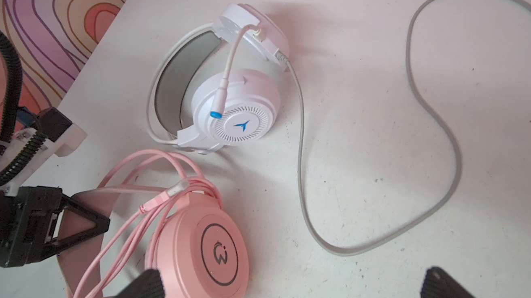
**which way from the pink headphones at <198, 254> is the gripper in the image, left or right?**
right

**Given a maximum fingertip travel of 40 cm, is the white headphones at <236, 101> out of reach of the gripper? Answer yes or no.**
no

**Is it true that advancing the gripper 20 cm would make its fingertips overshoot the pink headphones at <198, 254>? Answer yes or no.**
yes

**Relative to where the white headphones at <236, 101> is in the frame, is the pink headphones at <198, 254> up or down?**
down

